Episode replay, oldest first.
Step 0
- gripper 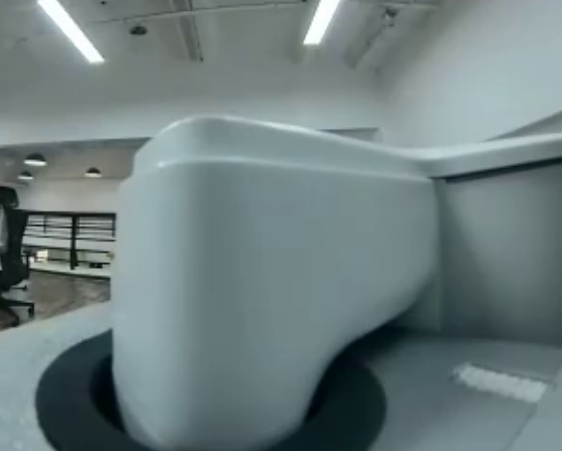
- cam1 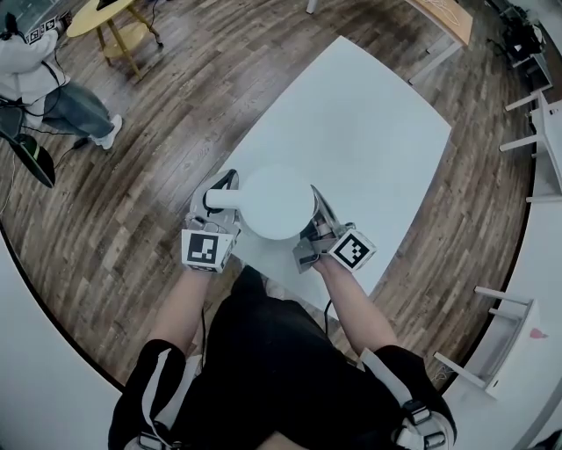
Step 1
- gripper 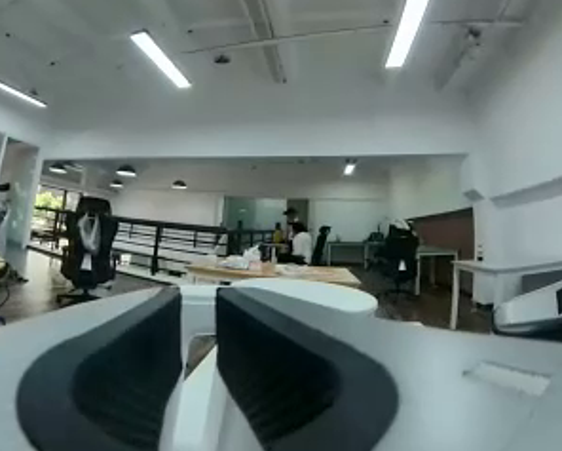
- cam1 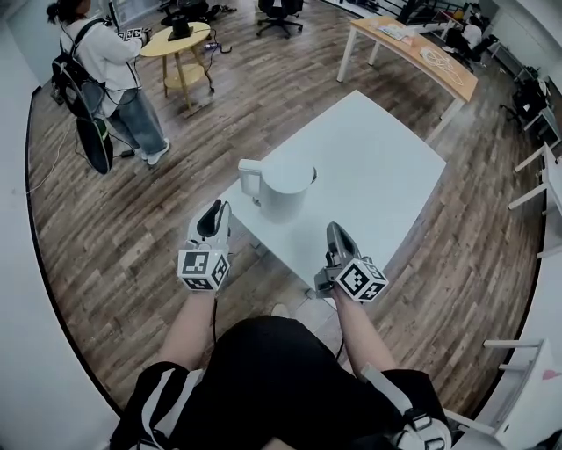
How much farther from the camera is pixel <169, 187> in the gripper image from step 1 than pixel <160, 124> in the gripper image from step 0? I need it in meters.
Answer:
2.06
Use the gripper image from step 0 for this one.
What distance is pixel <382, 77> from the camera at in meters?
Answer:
4.06
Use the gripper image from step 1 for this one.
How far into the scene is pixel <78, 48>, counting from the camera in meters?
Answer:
3.03
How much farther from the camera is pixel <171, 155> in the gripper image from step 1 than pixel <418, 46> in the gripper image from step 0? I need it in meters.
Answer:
1.24
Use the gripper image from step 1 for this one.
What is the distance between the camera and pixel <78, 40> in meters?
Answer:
2.85
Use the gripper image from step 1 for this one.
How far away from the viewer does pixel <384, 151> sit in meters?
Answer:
4.01
